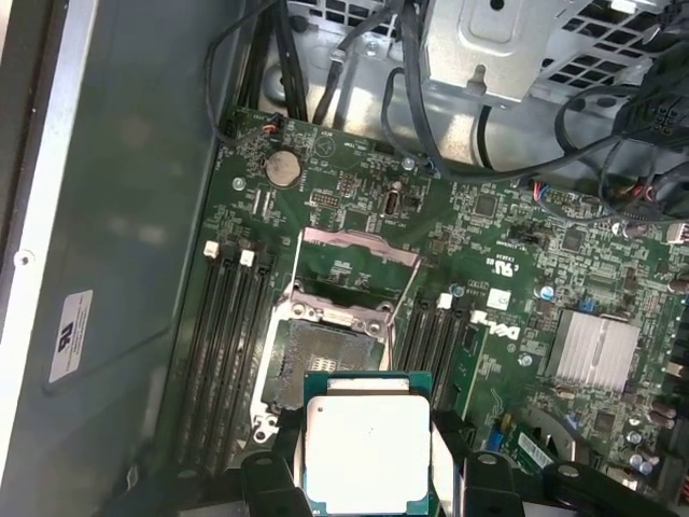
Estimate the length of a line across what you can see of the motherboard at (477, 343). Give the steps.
Real span: about 30.9 cm
Endpoints: (189, 282), (666, 384)
Span in pixels = sqrt((666 - 189)^2 + (384 - 282)^2) = 488 px
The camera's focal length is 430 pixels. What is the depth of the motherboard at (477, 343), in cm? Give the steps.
Depth = focal length * real span / span in pixels = 430 * 30.9 / 488 = 27.2 cm
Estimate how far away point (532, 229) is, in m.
0.261
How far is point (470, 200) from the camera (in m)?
0.260
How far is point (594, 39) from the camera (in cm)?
21.0
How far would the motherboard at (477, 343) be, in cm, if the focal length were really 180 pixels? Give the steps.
Depth = focal length * real span / span in pixels = 180 * 30.9 / 488 = 11.4 cm
